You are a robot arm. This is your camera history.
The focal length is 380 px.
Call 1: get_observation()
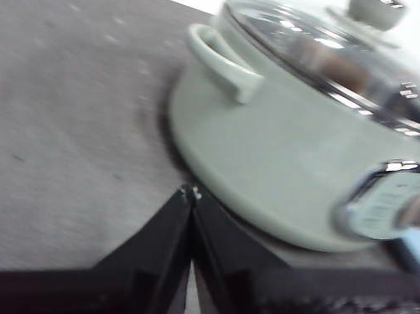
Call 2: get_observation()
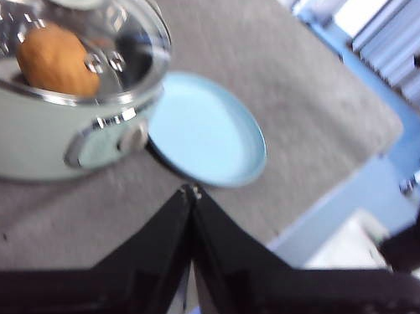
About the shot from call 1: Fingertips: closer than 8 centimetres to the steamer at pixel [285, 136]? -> no
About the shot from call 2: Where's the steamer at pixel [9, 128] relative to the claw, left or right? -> Pretty sure it's left.
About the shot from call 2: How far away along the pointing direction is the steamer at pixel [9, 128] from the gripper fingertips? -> 16.2 centimetres.
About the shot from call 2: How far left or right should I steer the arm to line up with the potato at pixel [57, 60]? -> 12.7 centimetres to the left, more or less.
